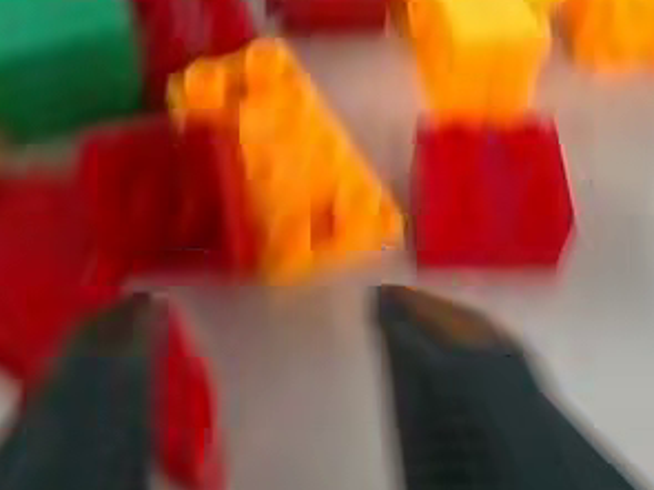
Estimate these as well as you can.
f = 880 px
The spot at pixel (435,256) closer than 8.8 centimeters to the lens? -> No.
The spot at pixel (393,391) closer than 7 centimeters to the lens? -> No.
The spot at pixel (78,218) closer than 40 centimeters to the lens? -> Yes.
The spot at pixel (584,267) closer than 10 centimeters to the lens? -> No.
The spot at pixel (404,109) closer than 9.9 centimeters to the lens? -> No.
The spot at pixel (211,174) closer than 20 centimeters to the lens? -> Yes.
